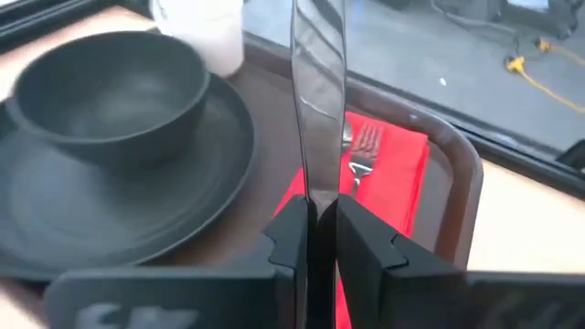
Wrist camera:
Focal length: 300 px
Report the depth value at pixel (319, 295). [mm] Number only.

91

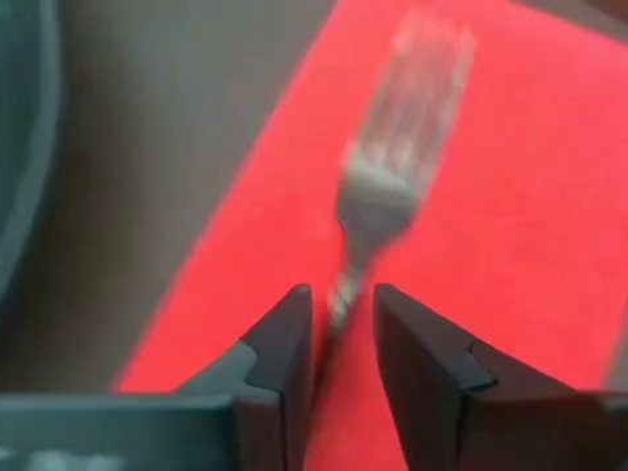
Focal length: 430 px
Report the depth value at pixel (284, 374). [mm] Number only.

63

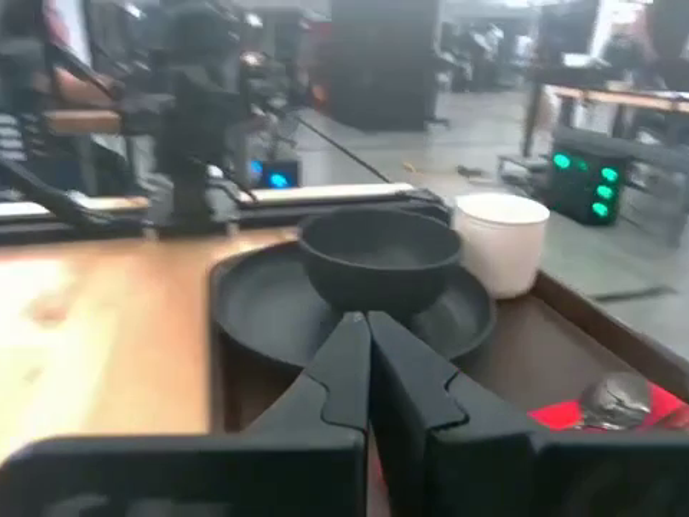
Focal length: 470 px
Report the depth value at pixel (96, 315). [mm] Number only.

435

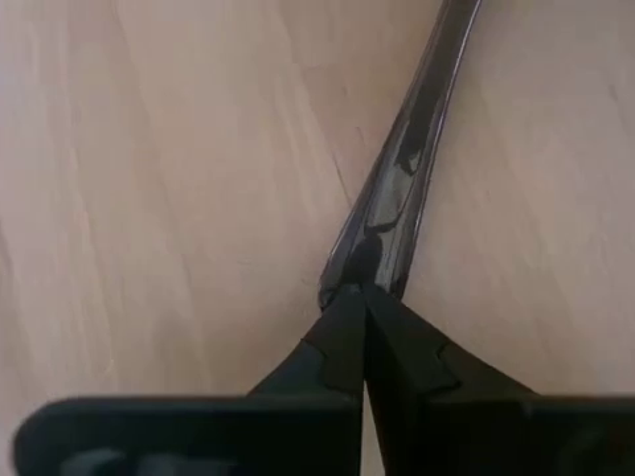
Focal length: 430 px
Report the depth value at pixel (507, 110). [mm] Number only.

97

